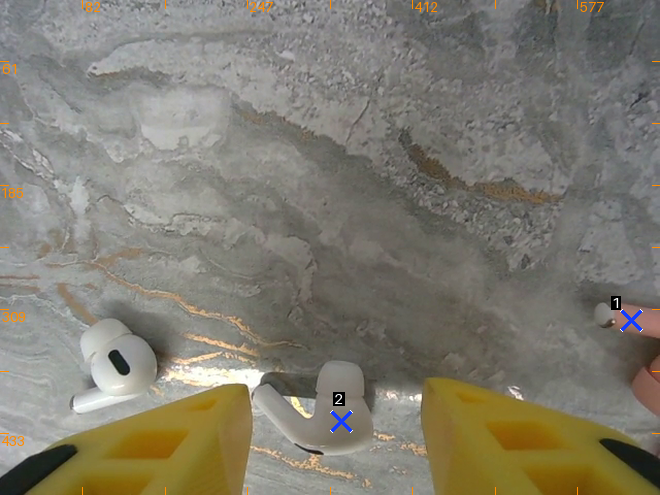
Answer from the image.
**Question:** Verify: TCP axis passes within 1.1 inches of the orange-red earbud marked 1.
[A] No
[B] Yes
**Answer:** A

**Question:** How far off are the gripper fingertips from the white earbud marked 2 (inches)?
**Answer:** 0.5 inches.

